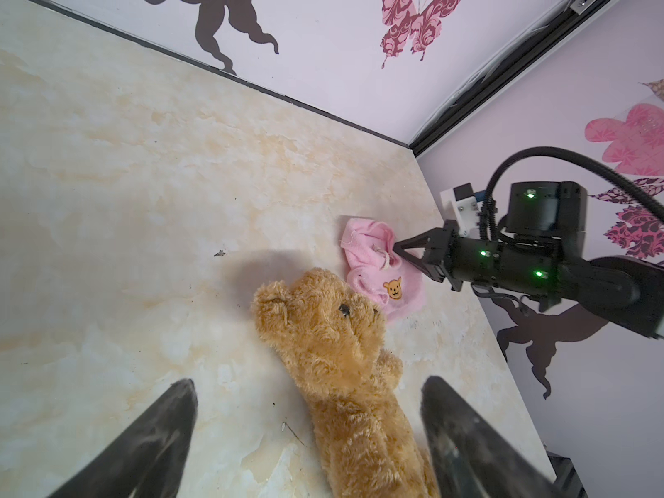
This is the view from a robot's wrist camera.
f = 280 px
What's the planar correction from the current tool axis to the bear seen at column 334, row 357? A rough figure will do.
3 centimeters to the right, then 11 centimeters down
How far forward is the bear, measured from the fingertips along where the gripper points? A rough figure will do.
11 centimeters
